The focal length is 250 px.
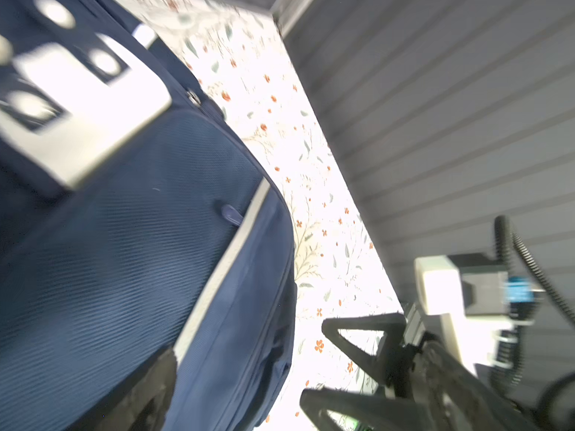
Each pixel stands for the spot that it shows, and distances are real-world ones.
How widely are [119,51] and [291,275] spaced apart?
0.815ft

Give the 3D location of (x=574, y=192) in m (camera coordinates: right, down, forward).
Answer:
(0.446, -0.033, 0.367)

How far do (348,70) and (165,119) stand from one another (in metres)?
0.467

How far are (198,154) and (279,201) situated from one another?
0.092m

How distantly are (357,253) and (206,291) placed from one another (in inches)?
14.87

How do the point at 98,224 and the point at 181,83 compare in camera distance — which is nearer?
the point at 98,224

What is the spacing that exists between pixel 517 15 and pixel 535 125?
0.507 feet

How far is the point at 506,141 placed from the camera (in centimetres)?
40.2

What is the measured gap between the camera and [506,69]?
0.378m

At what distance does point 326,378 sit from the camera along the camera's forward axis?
0.378 meters

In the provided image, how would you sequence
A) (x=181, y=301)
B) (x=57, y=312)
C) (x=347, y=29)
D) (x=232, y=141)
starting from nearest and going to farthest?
1. (x=57, y=312)
2. (x=181, y=301)
3. (x=232, y=141)
4. (x=347, y=29)

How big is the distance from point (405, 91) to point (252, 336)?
493 mm

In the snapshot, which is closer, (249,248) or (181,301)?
(181,301)

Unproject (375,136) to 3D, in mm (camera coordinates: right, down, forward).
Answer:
(196, -163, 545)

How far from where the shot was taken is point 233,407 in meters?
0.206

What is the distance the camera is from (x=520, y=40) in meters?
0.359

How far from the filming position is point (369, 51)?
0.503m

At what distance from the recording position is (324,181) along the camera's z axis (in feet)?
1.660

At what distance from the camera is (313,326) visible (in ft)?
1.277

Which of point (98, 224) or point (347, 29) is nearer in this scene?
point (98, 224)

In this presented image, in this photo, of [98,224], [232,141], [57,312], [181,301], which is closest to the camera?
[57,312]

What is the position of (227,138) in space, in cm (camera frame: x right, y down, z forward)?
(-5.8, -7.0, 24.4)

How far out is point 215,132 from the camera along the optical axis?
23.5 centimetres
